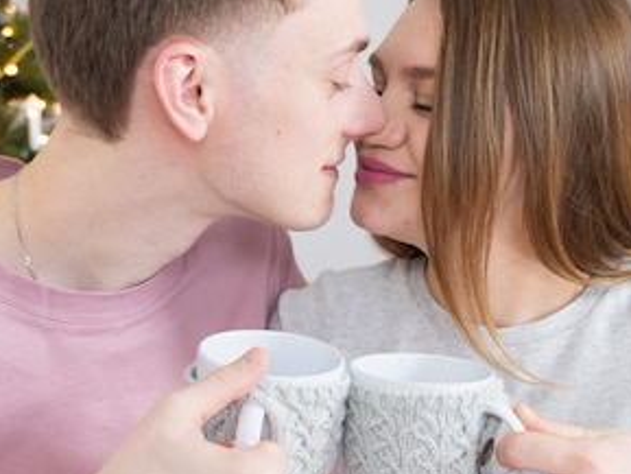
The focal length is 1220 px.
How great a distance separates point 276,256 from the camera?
132 cm

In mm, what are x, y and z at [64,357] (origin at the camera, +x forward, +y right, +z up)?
(1071, -221, -106)

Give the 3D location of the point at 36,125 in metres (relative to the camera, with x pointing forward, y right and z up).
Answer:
(2.28, -0.52, 0.21)

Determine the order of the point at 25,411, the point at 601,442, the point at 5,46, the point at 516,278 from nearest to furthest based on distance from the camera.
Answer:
the point at 601,442
the point at 25,411
the point at 516,278
the point at 5,46

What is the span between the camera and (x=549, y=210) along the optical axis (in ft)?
3.90

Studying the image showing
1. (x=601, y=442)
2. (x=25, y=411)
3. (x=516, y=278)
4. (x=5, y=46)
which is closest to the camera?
(x=601, y=442)

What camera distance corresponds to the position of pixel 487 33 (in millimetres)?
1166

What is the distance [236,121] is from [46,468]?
0.35 m

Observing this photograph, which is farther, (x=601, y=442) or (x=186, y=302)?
(x=186, y=302)

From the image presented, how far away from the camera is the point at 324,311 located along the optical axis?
1263 mm

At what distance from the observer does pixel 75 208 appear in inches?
43.4

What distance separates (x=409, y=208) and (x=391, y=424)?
0.41 metres

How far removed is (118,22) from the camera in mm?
1066

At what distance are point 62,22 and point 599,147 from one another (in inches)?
20.7

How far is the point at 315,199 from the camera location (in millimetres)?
1110

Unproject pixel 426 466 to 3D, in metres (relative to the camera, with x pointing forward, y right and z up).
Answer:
(0.85, 0.08, -0.16)

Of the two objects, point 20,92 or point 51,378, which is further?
point 20,92

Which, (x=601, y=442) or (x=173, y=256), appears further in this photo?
(x=173, y=256)

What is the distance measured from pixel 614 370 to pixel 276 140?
0.39 metres

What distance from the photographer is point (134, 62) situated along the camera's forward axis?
1070 mm

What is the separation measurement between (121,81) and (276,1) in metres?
0.15

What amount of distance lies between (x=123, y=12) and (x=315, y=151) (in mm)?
206

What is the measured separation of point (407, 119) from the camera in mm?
1215
